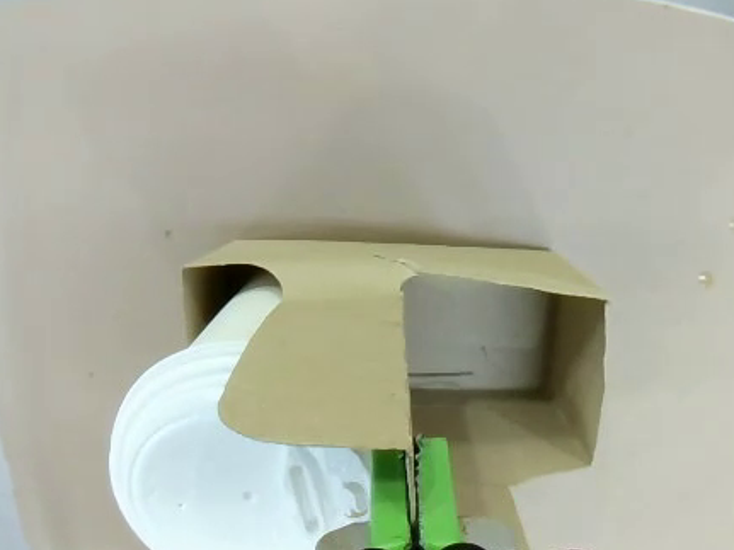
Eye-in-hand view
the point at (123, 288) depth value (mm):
340
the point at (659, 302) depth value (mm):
344
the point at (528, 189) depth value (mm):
334
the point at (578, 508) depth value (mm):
364
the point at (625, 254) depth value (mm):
340
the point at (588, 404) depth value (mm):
296
